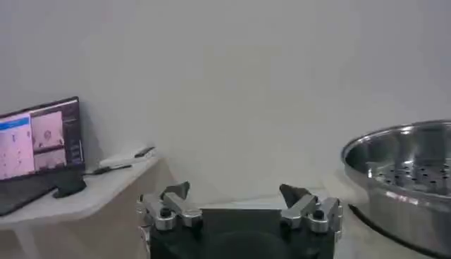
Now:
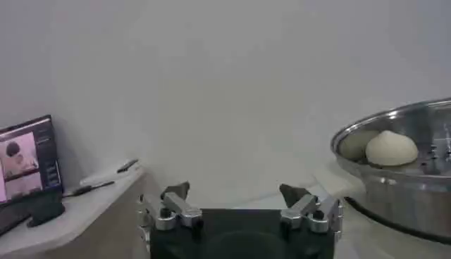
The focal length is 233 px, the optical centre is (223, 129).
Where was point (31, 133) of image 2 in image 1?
[59, 112]
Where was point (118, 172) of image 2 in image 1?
[135, 156]
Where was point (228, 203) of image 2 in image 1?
[236, 197]
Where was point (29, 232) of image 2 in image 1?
[54, 202]
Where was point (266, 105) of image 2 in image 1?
[283, 107]
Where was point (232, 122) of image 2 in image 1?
[247, 120]
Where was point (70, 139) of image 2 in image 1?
[93, 121]
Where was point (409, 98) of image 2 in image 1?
[430, 114]
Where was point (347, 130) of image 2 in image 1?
[359, 141]
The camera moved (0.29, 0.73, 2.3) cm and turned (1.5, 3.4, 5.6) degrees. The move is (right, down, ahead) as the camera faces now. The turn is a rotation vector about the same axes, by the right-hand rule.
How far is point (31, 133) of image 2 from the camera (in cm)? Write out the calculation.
Same point in image 1: (59, 112)
Lens distortion: small
Corrected for the turn = (59, 112) rotated by (-1.5, -3.4, -5.6) degrees = (37, 135)
Shift in x = 37 - 31 = 6 px, too small to triangulate
Depth ≈ 77.0 cm
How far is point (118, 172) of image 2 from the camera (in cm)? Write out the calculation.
Same point in image 1: (135, 156)
Lens distortion: small
Corrected for the turn = (135, 156) rotated by (-1.5, -3.4, -5.6) degrees = (122, 172)
Shift in x = 122 - 118 = 4 px, too small to triangulate
Depth ≈ 70.1 cm
